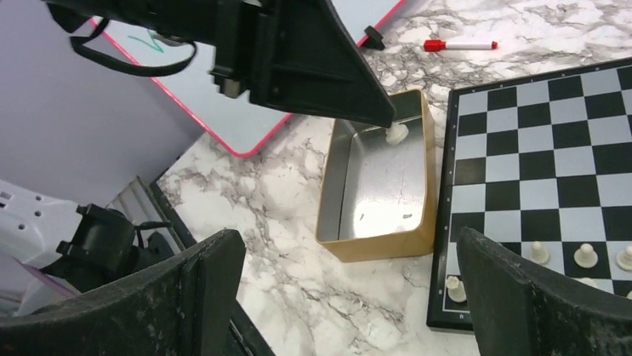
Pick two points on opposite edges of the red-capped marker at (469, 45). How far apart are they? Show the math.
True span ≈ 10.3 cm
Edge pixels: (424, 45), (498, 45)
Apparent span = 498 − 424 = 74 px
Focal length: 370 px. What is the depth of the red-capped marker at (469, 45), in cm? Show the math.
Distance = focal length × true span / apparent span = 370 × 10.3 / 74 = 51.5 cm
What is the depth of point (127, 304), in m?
0.077
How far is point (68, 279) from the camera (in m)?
0.397
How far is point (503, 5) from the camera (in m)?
0.525
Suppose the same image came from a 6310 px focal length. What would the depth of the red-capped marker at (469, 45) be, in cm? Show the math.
Distance = focal length × true span / apparent span = 6310 × 10.3 / 74 = 878.3 cm
